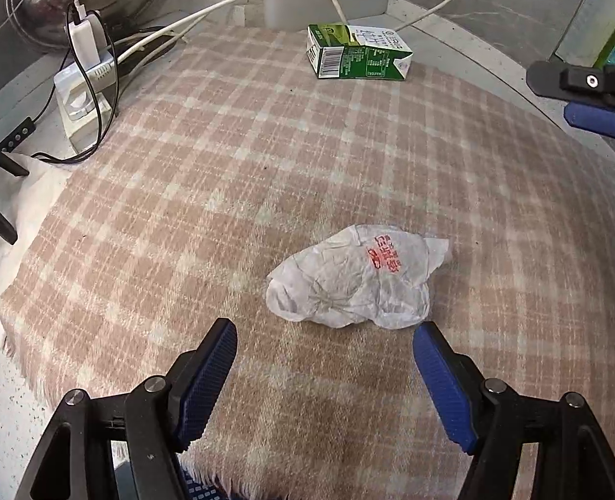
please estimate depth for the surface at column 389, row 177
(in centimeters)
22.7 cm.
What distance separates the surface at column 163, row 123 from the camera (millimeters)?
237 mm.
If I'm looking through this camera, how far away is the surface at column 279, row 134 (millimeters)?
239 mm.
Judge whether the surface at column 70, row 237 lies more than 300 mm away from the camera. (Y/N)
N.
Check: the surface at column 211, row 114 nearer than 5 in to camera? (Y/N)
N.
